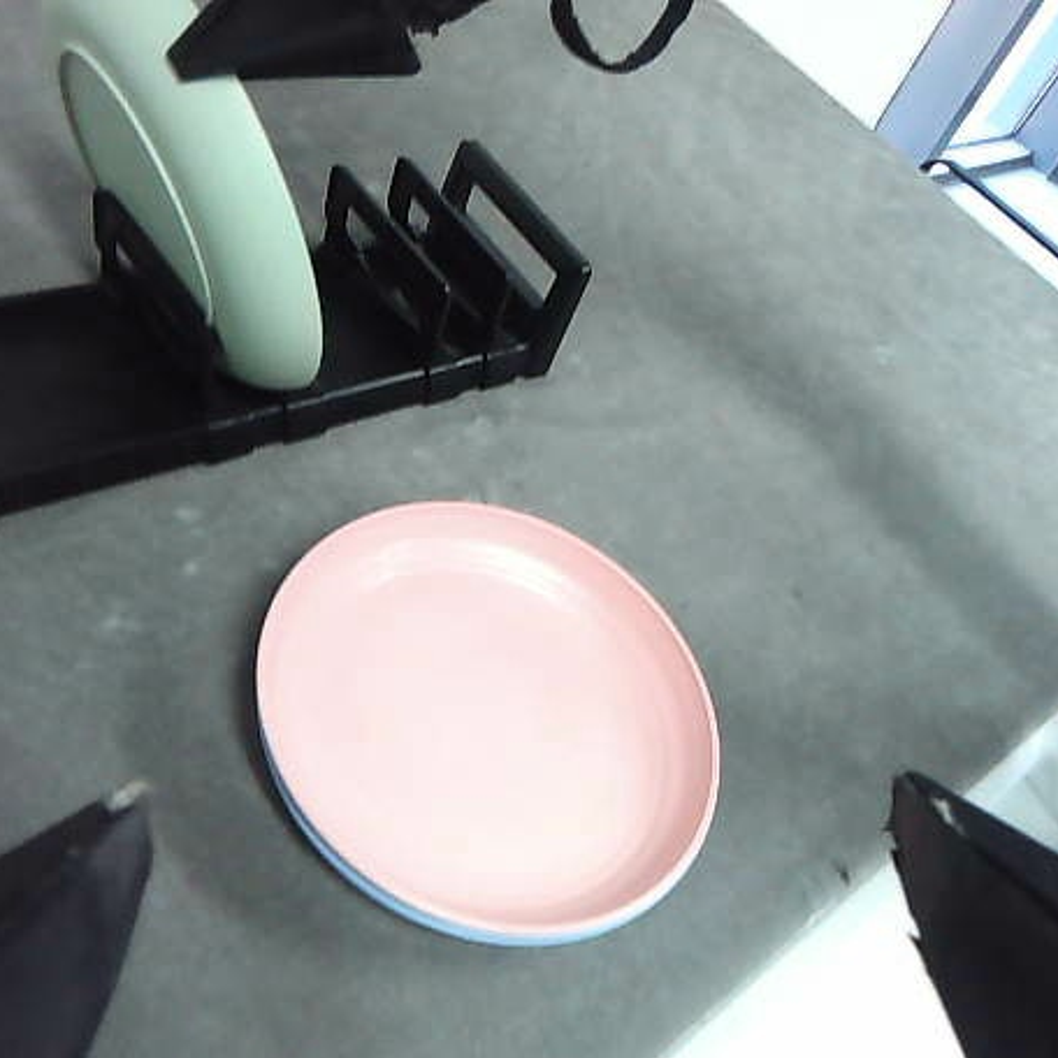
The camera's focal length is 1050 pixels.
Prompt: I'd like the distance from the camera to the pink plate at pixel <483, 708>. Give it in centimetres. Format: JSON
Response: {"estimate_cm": 46.4}

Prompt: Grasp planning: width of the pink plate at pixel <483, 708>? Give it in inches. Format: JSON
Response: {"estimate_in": 8.0}

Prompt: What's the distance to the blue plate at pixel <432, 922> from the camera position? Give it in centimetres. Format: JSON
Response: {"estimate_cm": 37.6}

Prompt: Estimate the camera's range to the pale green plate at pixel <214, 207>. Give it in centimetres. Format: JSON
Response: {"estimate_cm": 38.4}

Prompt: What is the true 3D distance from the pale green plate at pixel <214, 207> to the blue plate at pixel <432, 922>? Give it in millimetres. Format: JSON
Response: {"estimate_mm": 269}

